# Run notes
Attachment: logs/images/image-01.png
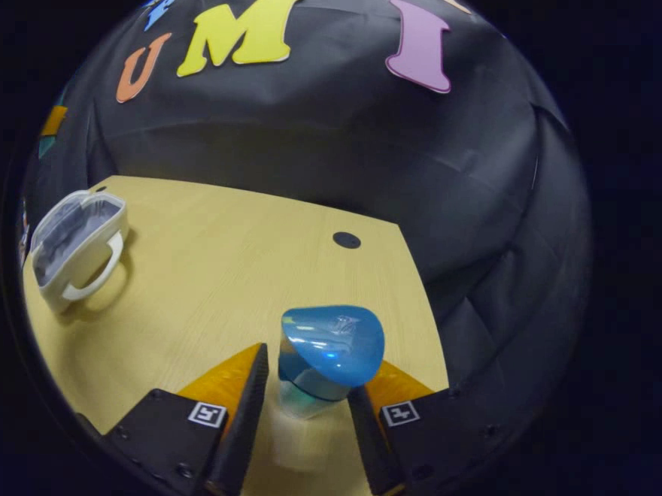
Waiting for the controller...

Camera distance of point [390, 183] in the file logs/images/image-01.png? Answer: 0.620 m or so.
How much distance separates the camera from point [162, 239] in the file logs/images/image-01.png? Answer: I'd say 0.378 m.
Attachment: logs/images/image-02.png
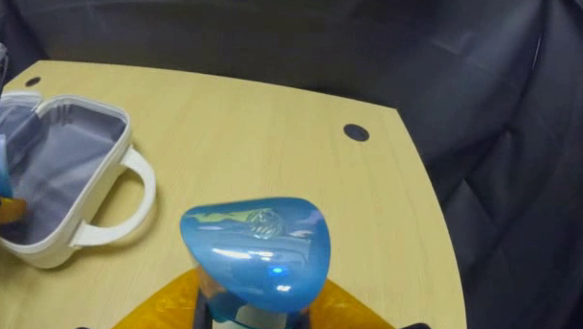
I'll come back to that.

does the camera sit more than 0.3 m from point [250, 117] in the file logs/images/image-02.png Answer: Yes
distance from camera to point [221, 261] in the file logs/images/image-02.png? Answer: Point [221, 261] in the file logs/images/image-02.png sits about 0.081 m away.
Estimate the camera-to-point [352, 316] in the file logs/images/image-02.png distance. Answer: I'd say 0.098 m.
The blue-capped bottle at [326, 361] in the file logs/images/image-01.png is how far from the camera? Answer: Approximately 0.082 m.
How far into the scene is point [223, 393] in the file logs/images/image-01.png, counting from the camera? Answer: 0.079 m from the camera.
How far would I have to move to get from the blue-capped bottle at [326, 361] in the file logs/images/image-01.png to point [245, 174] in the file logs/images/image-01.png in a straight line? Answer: Around 0.656 m, point to point.
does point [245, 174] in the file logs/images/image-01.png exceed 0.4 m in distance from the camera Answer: Yes
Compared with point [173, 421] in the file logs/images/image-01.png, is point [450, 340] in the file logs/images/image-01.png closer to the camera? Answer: No
